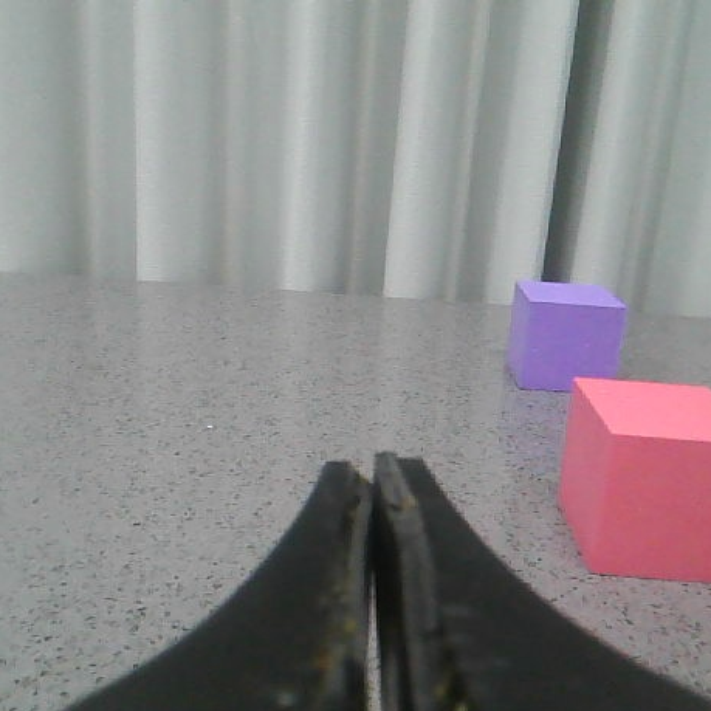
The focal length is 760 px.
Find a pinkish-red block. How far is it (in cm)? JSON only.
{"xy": [663, 463], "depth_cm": 28.3}
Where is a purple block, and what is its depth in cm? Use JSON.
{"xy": [566, 326], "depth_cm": 47.6}
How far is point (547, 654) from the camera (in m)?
0.067
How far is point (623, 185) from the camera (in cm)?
69.3
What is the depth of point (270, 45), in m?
0.668
